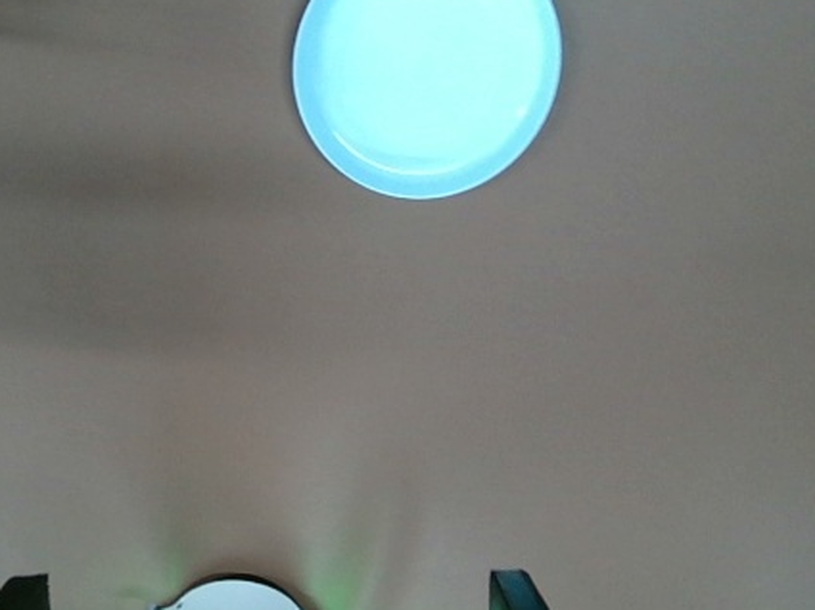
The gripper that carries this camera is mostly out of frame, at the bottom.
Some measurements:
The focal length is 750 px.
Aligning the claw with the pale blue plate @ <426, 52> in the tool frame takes 9 centimetres to the right and 20 centimetres up.
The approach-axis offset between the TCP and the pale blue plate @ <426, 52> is 38 centimetres.
